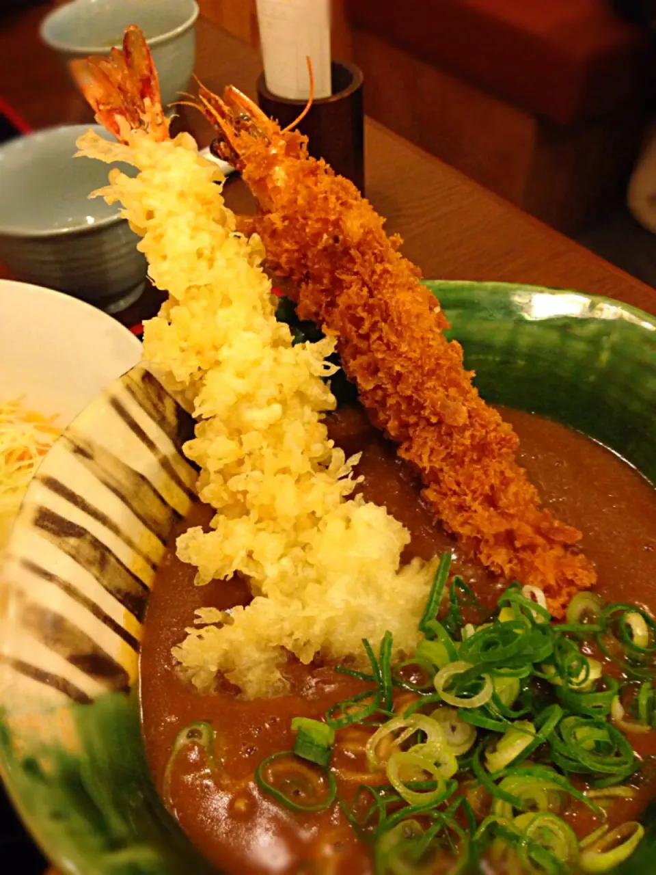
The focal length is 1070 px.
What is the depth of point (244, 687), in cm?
31.4
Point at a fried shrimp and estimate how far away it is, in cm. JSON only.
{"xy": [247, 416], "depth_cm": 33.4}
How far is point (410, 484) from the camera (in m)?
0.364
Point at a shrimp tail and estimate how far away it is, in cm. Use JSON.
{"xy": [124, 88], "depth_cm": 34.7}
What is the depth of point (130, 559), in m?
0.326
